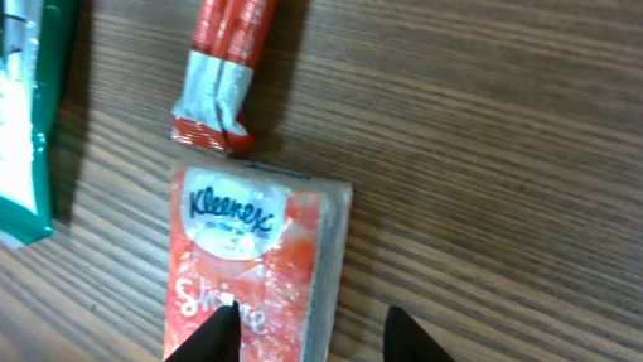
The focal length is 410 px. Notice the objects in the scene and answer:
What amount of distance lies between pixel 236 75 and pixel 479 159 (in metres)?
0.076

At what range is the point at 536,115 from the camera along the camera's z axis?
0.362ft

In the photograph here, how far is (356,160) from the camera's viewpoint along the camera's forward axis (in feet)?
0.429

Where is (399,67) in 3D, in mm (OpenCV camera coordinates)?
(23, -34, 122)

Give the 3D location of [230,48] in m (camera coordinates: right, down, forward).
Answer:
(-0.028, -0.041, 0.124)

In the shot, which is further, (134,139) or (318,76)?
(134,139)

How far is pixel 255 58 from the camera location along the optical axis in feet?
0.410

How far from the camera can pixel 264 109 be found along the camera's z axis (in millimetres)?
140

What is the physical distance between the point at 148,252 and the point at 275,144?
7.7cm

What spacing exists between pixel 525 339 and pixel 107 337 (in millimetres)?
175

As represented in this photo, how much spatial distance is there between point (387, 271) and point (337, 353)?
3.7 centimetres

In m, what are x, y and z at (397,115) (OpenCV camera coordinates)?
(0.023, -0.020, 0.124)

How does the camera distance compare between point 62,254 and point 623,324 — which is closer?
point 623,324

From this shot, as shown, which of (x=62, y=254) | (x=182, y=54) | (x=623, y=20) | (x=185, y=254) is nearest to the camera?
(x=623, y=20)

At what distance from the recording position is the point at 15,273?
0.681 ft

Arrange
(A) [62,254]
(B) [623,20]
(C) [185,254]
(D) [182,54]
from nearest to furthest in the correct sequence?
(B) [623,20] → (C) [185,254] → (D) [182,54] → (A) [62,254]

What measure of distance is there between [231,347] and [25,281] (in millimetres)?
179

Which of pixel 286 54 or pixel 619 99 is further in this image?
pixel 286 54

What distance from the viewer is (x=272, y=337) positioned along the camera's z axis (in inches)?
4.74

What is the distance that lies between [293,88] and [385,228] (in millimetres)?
55

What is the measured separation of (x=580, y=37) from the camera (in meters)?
0.104

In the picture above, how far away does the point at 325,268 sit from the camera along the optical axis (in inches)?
4.73

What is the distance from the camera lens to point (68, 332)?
19.8 cm
